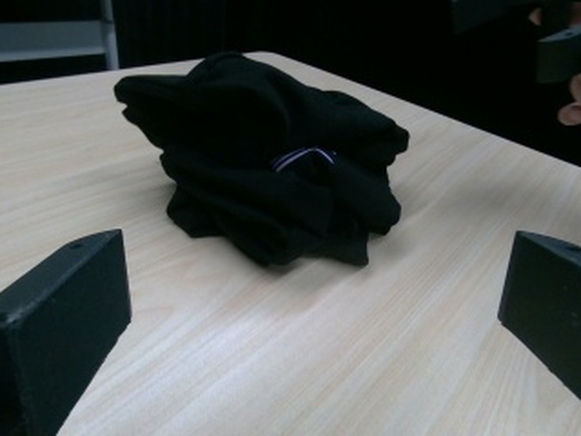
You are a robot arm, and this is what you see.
The segment joining the point at (71, 44) and the garment at (271, 164) has a length of 81.4 inches.
Measured point to point, the point at (369, 278) and the point at (166, 326) are 4.9 inches apart.
Relative to the camera, the garment at (271, 164) sits at a depth of 9.6 inches.
